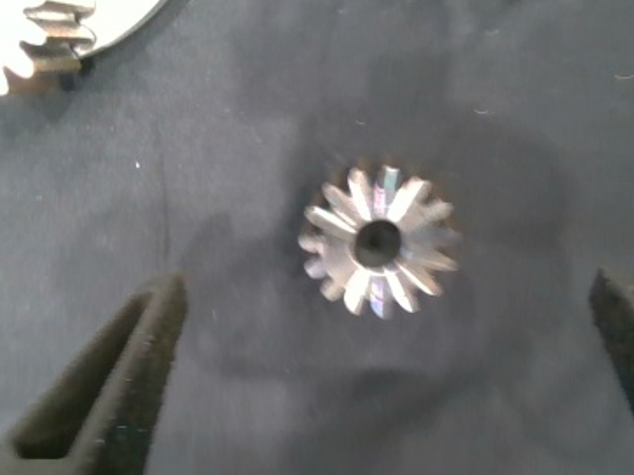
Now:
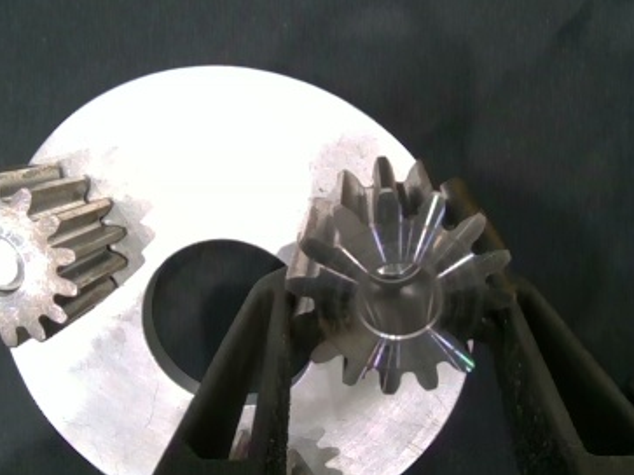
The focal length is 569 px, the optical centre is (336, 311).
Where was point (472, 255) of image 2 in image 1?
moved
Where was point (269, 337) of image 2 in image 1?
on the gripper
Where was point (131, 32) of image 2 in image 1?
out of view
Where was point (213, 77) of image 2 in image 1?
out of view
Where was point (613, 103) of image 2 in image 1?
out of view
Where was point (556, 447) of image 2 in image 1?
on the gripper
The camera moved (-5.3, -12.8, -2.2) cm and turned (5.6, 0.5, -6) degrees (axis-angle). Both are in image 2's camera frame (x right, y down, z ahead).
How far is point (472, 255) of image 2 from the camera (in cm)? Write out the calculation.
Match in image 1: it moved, so can't triangulate
Depth by eye: about 9.9 cm
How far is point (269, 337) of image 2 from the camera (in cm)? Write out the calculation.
Match in image 1: it moves with the camera, so can't triangulate
Depth by eye: about 10.1 cm
